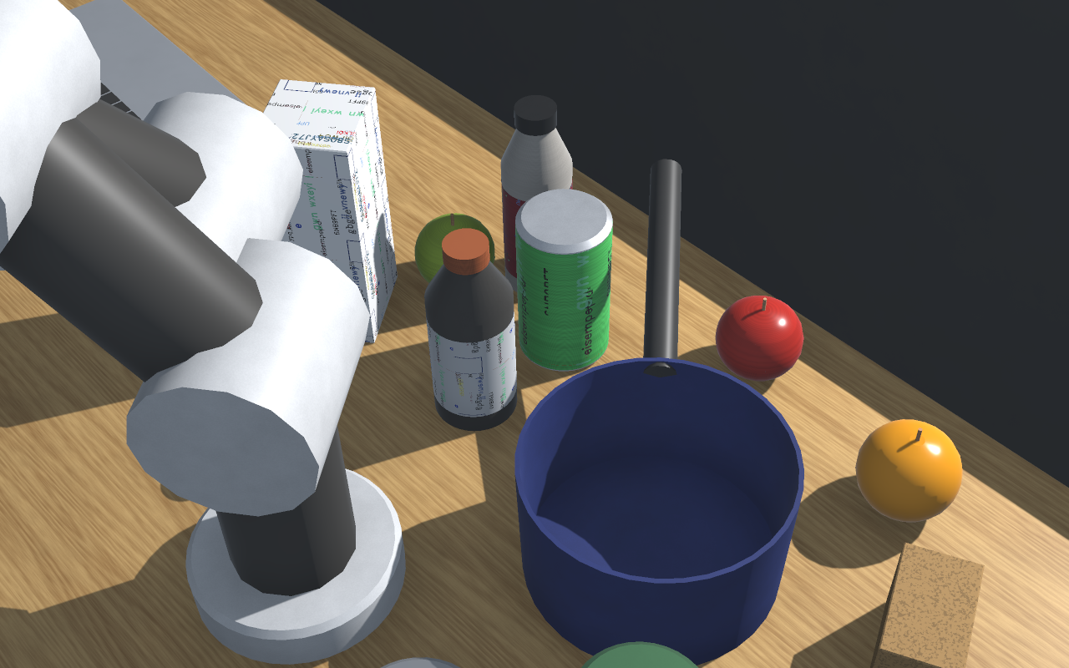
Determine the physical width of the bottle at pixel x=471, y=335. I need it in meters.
0.056 m.

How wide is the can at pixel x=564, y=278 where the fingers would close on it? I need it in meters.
0.064 m.

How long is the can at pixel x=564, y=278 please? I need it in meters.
0.132 m.

